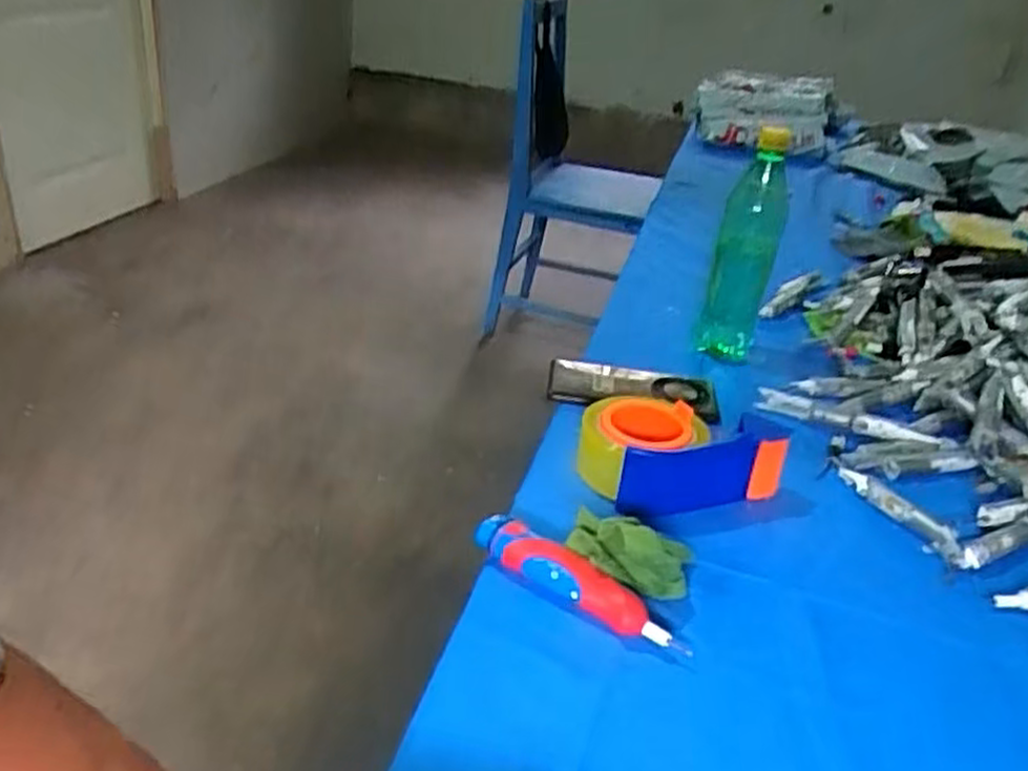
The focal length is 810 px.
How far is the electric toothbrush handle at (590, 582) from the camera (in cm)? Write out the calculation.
Endpoints: (477, 525), (688, 649)
True size ~ 16.6 cm
Apparent size = sqrt((688 - 477)**2 + (649 - 525)**2) = 245 px
Distance = focal length * true size / apparent size = 810 * 16.6 / 245 = 54.9 cm
